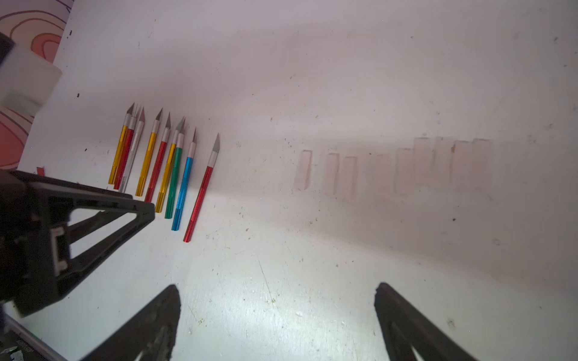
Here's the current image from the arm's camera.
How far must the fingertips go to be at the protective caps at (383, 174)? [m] It measures 0.157 meters.
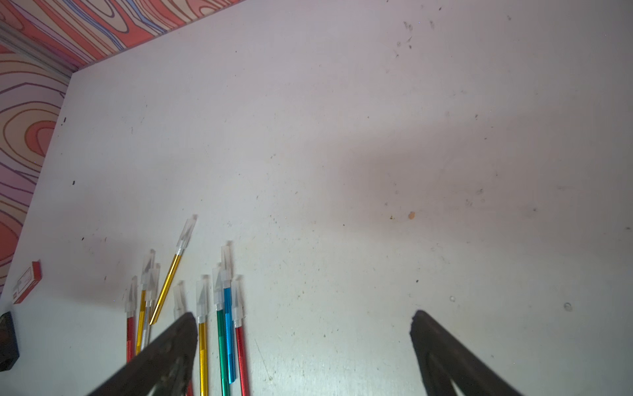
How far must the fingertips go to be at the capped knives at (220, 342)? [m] It measures 0.224 meters.
